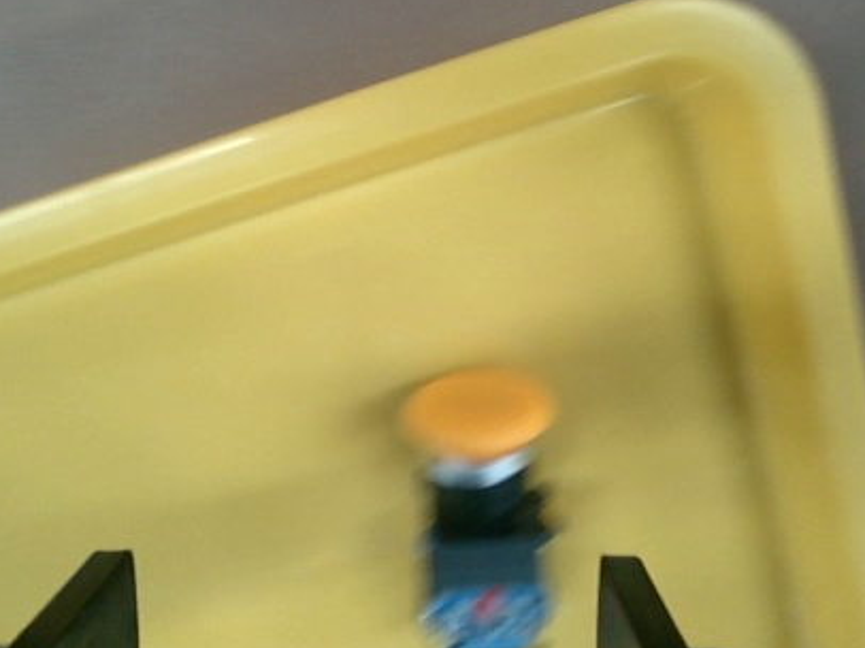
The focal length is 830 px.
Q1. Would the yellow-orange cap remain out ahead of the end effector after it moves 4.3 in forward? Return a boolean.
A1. false

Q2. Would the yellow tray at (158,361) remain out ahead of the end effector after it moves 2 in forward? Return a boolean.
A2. true

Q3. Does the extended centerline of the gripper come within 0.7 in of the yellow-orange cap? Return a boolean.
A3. false

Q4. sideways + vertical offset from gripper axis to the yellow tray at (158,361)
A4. 2.7 in to the left, 1.1 in up

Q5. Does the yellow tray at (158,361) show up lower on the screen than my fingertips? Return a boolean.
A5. false

